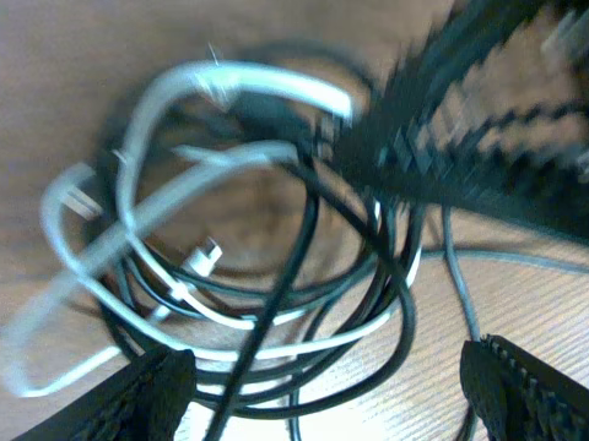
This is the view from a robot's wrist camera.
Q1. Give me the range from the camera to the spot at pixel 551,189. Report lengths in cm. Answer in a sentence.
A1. That's 7.5 centimeters.

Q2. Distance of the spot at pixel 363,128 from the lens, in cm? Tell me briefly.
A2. Roughly 10.0 centimeters.

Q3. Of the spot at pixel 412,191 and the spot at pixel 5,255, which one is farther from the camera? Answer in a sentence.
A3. The spot at pixel 5,255 is deeper.

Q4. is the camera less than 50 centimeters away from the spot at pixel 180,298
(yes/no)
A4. yes

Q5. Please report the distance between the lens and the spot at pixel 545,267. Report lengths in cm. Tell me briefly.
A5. 24.3 centimeters or so.

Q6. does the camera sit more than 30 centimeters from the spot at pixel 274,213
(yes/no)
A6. no

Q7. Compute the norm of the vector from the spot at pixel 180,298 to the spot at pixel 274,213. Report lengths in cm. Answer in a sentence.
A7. I get 6.0 centimeters.

